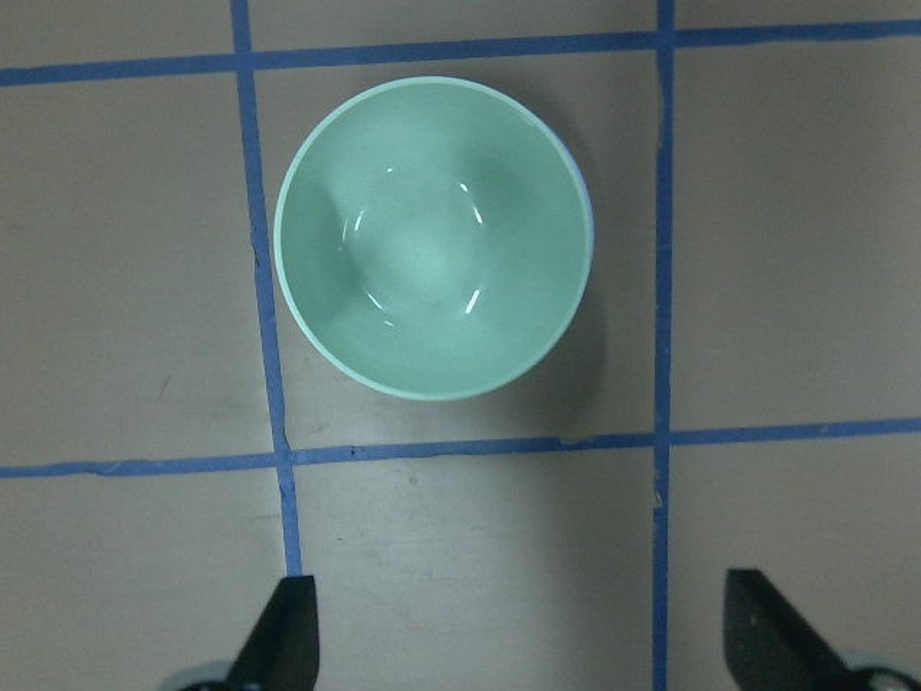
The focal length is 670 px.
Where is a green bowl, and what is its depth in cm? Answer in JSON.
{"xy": [433, 215], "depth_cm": 39.0}
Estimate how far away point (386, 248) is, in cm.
39.3
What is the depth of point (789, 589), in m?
0.443
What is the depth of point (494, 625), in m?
0.448
